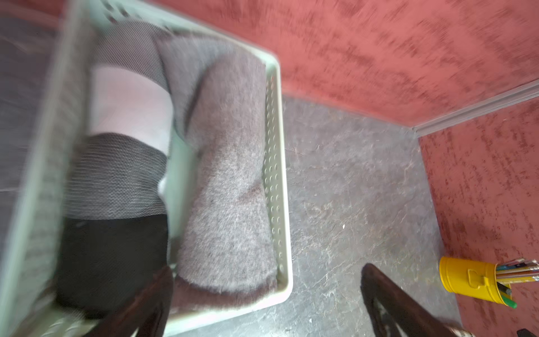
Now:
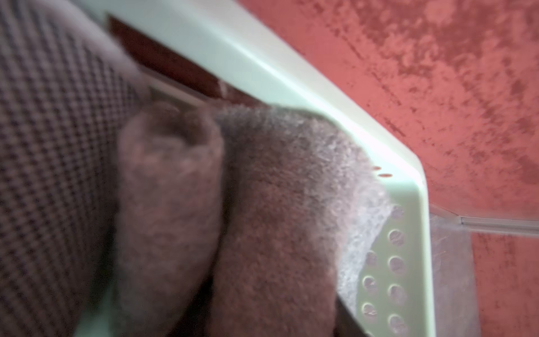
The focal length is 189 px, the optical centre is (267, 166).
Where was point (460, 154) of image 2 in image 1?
[314, 57]
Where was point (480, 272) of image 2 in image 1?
[433, 163]
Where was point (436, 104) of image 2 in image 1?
[274, 34]
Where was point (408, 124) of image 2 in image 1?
[276, 47]
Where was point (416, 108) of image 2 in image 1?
[270, 39]
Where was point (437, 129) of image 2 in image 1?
[288, 46]
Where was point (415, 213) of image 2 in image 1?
[274, 74]
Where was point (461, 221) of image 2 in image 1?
[402, 125]
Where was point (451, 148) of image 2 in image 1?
[306, 54]
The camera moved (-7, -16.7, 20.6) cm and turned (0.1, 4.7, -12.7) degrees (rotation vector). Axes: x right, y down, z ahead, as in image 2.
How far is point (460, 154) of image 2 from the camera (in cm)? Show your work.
Match in image 1: (314, 57)
Lens distortion: small, but non-square pixels can throw off triangulation
Depth: about 16.7 cm
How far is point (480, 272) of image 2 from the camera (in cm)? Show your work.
Match in image 1: (433, 163)
Lens distortion: small, but non-square pixels can throw off triangulation
Depth: about 54.9 cm
